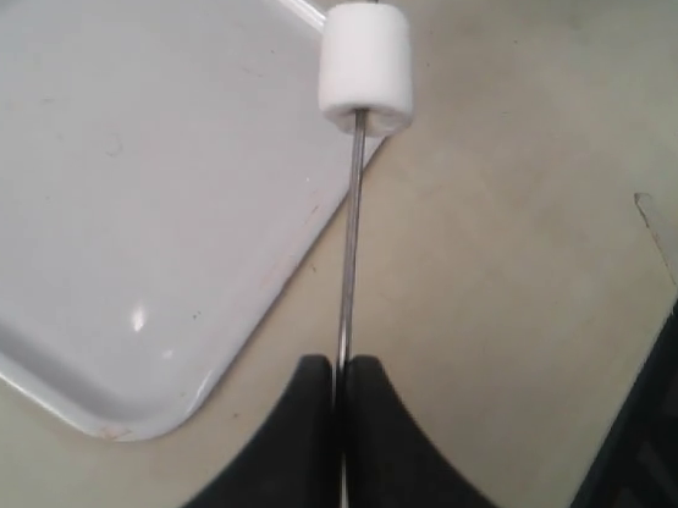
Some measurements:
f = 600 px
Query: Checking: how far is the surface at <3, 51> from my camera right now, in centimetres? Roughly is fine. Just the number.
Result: 26
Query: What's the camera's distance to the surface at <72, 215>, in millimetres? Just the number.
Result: 244
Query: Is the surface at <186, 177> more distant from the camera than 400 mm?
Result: No
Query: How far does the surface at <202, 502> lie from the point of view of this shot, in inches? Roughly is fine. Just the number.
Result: 3
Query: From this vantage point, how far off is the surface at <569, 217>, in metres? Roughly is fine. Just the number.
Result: 0.37
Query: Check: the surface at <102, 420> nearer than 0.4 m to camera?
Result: Yes
